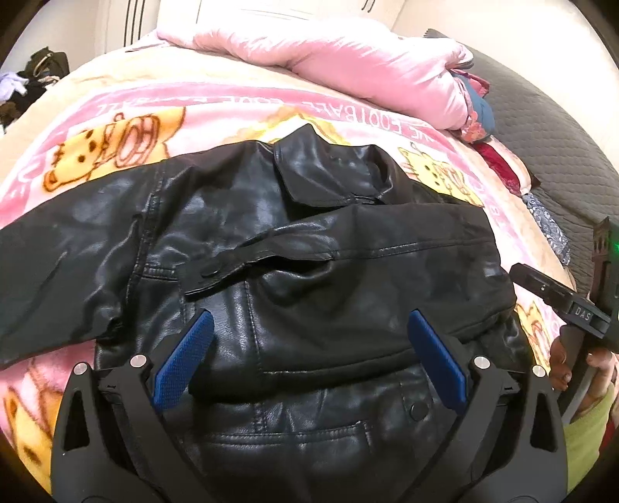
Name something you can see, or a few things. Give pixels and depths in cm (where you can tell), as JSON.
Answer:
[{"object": "pink cartoon blanket", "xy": [232, 112], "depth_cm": 31.9}, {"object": "grey headboard", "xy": [542, 128]}, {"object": "black leather jacket", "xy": [348, 252], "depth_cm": 18.2}]

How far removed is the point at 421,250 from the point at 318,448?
19.9cm

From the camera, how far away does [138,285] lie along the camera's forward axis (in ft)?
0.463

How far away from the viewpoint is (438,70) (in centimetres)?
53.2

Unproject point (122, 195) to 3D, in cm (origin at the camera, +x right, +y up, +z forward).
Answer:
(-16.5, 4.5, 16.0)

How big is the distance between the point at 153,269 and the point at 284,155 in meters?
0.181

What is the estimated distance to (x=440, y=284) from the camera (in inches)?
8.46

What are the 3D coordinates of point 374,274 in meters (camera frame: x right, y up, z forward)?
(0.053, -0.023, 0.185)

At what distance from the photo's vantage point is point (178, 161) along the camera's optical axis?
19.0 centimetres

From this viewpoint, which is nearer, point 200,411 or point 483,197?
point 200,411

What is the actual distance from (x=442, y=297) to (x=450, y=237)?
7.8 centimetres

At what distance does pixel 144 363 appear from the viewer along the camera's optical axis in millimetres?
61

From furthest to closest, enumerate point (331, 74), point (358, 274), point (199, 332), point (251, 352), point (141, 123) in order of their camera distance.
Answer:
1. point (331, 74)
2. point (141, 123)
3. point (358, 274)
4. point (251, 352)
5. point (199, 332)

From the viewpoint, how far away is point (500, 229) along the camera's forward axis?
407mm

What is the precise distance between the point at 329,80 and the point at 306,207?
627 mm

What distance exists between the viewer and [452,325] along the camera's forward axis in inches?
7.53

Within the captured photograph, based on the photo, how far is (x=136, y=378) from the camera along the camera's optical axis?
0.054 meters

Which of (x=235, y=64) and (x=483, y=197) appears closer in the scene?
(x=483, y=197)
